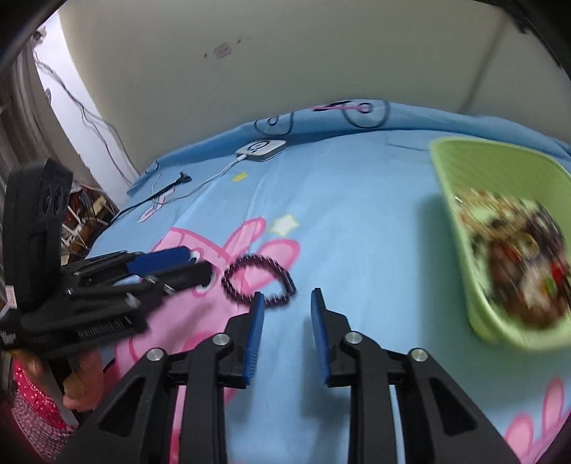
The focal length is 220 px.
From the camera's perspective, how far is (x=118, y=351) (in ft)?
0.535

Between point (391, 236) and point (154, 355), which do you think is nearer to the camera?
point (154, 355)

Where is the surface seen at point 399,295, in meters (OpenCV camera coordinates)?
(0.070, 0.032, 0.123)

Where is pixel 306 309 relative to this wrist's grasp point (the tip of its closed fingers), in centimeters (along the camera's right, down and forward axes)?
(1.1, 0.6, 1.0)

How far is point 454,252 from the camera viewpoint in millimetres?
125

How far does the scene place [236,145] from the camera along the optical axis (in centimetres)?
38.6

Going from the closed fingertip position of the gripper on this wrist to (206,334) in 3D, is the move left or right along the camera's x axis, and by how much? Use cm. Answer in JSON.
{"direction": "left", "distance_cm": 6.4}

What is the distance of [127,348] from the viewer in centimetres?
16.3

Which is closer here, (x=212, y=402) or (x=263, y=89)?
(x=212, y=402)

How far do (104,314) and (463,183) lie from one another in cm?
26.6

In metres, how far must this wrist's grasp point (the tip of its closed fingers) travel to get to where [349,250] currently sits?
0.063

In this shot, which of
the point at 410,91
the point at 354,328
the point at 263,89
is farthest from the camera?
the point at 263,89

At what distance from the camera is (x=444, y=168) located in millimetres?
138

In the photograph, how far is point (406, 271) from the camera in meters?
0.131

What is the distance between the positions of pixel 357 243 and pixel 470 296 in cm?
9.4

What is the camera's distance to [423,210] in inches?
6.26

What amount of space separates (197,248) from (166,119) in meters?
0.407

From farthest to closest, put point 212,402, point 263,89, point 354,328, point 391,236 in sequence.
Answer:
point 263,89 → point 391,236 → point 354,328 → point 212,402

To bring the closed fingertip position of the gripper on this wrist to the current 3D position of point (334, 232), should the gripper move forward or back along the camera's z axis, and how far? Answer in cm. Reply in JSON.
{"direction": "forward", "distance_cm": 4.7}

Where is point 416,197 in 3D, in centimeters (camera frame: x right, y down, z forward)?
(11.7, -4.2, 17.1)

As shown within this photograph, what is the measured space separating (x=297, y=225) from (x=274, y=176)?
0.109 meters

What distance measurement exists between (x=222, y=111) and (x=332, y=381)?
17.73 inches

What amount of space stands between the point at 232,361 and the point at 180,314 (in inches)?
5.10

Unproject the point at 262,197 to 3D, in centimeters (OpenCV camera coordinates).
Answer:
(-2.9, -5.3, 24.8)

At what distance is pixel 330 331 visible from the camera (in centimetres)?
8.5

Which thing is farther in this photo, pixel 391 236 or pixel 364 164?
pixel 364 164

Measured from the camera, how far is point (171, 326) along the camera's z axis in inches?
6.56
